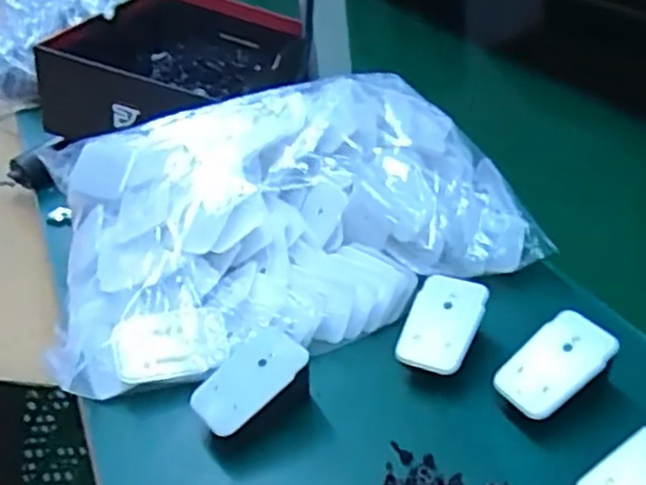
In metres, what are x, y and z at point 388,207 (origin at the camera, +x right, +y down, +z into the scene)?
(0.048, -0.025, 0.508)

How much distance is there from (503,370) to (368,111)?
0.788 feet

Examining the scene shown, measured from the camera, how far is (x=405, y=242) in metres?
0.520

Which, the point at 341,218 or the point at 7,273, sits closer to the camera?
the point at 341,218

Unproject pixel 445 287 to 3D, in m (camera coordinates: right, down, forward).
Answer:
(0.082, 0.030, 0.466)

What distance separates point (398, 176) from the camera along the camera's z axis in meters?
0.508

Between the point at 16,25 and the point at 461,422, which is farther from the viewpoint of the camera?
the point at 16,25

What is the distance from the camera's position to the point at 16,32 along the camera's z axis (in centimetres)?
91.9

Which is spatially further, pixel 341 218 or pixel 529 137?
pixel 529 137

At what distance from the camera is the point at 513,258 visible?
0.504 meters

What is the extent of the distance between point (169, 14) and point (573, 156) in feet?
1.796

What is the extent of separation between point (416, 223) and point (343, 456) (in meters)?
0.177

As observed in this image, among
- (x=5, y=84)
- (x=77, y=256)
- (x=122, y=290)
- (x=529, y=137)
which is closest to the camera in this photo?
(x=122, y=290)

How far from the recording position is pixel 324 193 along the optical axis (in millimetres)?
545

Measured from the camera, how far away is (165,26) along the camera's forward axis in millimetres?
863

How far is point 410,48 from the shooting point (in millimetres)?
1150

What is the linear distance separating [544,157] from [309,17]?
0.421 metres

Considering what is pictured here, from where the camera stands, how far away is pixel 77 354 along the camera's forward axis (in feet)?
1.538

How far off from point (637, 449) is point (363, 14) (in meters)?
1.026

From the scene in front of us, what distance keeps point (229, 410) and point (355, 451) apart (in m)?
0.077

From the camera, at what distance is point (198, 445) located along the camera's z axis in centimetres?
42.8

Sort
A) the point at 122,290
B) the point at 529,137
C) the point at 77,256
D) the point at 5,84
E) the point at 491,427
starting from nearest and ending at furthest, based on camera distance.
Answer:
1. the point at 491,427
2. the point at 122,290
3. the point at 77,256
4. the point at 5,84
5. the point at 529,137

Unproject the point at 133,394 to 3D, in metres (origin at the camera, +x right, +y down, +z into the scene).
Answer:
(-0.121, 0.098, 0.466)
